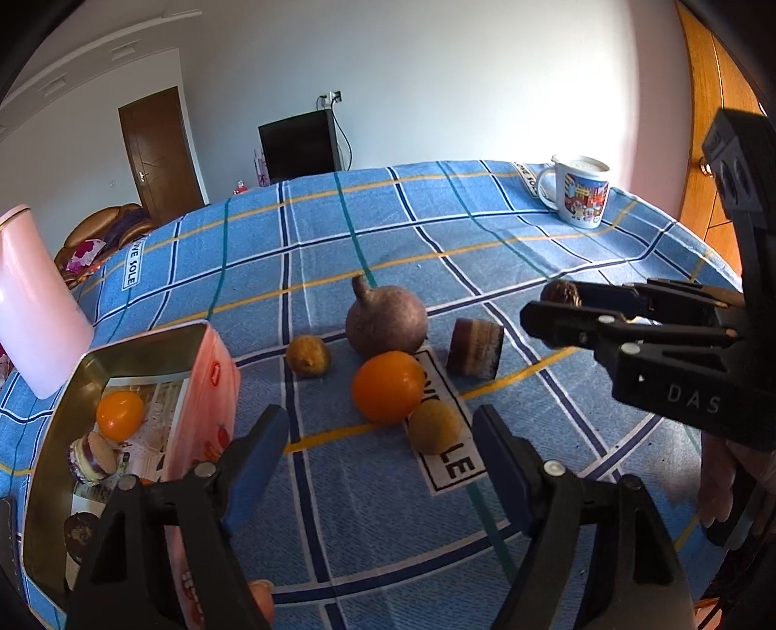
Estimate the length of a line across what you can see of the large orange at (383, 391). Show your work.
Physical span ≈ 3.9 cm
Edge pixels: (361, 412), (417, 361)
Span in the image = sqrt((417 - 361)^2 + (412 - 361)^2) = 76 px
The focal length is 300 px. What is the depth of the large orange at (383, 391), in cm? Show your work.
Depth = focal length * physical span / span in the image = 300 * 3.9 / 76 = 15.4 cm
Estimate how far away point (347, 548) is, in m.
0.105
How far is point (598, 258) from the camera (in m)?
0.272
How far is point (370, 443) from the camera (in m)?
0.147
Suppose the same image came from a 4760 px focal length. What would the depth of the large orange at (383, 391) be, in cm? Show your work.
Depth = focal length * physical span / span in the image = 4760 * 3.9 / 76 = 244.3 cm
